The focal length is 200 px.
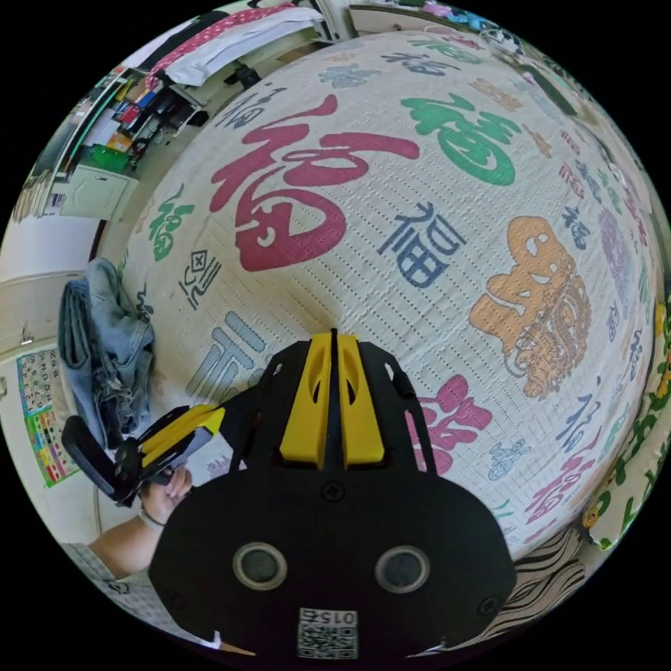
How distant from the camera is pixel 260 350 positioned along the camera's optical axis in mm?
203

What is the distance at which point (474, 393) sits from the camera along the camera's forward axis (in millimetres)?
166

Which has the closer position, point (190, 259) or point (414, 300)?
point (414, 300)

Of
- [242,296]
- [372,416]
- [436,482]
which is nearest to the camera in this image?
[436,482]

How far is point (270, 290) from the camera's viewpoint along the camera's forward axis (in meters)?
0.189

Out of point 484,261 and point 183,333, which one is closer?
point 484,261

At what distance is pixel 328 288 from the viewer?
178mm

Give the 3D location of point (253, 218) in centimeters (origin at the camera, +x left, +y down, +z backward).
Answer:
(9.4, -13.5, -18.2)

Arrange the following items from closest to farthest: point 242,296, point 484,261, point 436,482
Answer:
point 436,482 < point 484,261 < point 242,296

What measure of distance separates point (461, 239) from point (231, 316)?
0.818 feet

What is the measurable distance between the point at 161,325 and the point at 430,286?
14.57 inches

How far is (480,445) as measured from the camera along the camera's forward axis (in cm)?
17.3

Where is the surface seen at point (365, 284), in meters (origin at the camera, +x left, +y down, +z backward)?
(-0.023, -0.051, -0.171)

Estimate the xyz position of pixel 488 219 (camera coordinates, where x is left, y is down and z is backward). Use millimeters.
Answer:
(-144, -116, -136)

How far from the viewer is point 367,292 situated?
0.171 meters

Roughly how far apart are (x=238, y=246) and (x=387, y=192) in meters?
0.166

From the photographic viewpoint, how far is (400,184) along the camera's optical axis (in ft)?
0.485

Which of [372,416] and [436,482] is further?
[372,416]

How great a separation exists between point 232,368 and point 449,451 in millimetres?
269

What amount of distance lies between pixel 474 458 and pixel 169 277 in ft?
1.558

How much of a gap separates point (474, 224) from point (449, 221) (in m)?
0.027

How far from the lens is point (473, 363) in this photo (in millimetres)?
161

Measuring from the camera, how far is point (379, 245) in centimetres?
16.2
